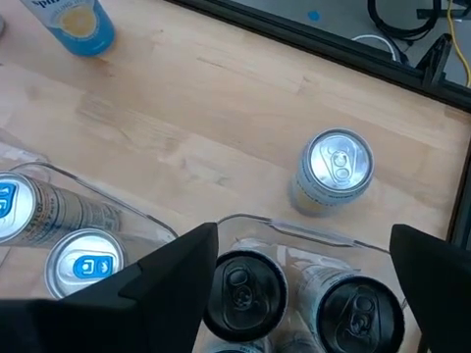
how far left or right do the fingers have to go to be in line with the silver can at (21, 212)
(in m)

The left/right gap between the gripper fingers and the silver can at (21, 212) measures 0.191 metres left.

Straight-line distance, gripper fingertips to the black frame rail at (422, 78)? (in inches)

The black frame rail at (422, 78) lies roughly 14.4 inches from the fingertips.

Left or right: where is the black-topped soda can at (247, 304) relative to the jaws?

Relative to the gripper, the black-topped soda can at (247, 304) is on the left.

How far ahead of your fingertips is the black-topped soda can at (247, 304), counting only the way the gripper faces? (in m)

The approach depth from the fingertips to the black-topped soda can at (247, 304) is about 0.058 metres.

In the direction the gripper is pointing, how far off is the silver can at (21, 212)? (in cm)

The approach-axis offset between the TCP and the silver can at (21, 212) is 10.2 centimetres.

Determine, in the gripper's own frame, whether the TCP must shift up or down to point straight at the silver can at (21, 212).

In the gripper's own frame, the vertical direction toward the silver can at (21, 212) is down.

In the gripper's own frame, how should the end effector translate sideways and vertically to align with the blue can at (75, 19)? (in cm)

The alignment correction needed for the blue can at (75, 19) in the end effector's frame is 23.0 centimetres left and 9.8 centimetres up.

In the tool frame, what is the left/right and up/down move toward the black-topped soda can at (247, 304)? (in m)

The alignment correction needed for the black-topped soda can at (247, 304) in the tool frame is 0.028 metres left and 0.084 metres down.

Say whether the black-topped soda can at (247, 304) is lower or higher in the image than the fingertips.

The black-topped soda can at (247, 304) is lower in the image.

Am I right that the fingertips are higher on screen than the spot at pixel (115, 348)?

Yes.

